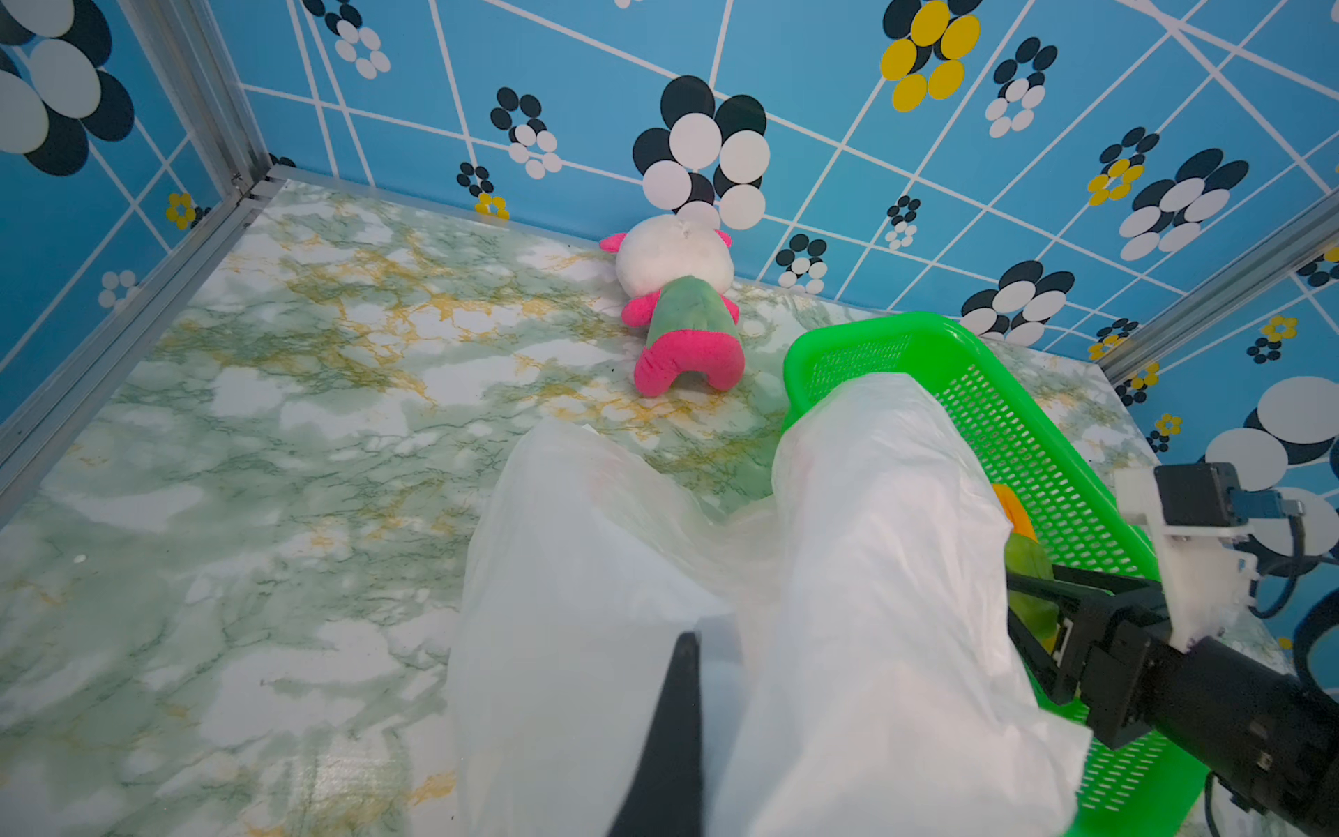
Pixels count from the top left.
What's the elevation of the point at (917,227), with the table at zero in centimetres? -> 10.4 centimeters
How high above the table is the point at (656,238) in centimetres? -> 7.7 centimeters
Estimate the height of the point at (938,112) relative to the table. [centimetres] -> 21.9 centimeters
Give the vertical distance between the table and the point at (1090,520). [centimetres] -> 7.8 centimeters
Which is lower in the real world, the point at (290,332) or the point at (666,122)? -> the point at (290,332)
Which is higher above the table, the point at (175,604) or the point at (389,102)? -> the point at (389,102)
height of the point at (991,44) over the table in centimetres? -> 28.1 centimeters
